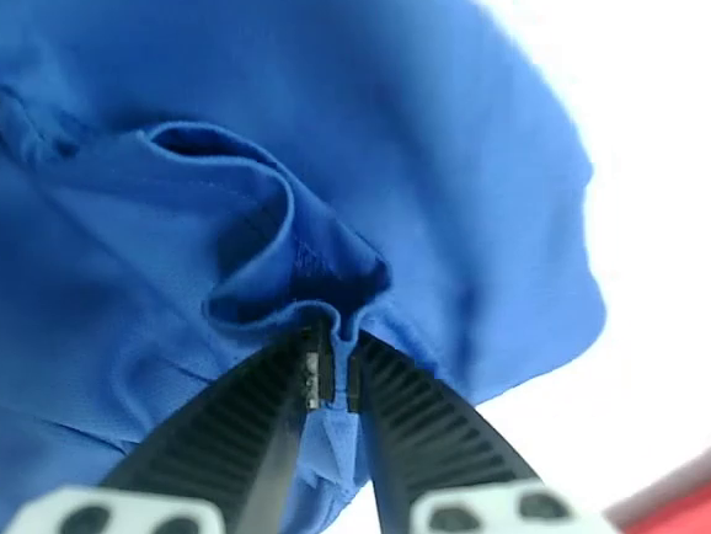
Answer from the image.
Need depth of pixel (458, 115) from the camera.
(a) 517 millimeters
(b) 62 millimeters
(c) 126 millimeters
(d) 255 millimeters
(c) 126 millimeters
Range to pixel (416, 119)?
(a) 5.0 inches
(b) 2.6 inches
(a) 5.0 inches
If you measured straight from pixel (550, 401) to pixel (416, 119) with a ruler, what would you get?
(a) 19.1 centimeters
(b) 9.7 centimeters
(b) 9.7 centimeters
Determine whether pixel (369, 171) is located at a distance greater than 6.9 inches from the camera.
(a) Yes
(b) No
(b) No
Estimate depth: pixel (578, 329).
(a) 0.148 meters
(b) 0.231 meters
(a) 0.148 meters
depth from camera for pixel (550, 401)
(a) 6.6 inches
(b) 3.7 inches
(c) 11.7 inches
(a) 6.6 inches
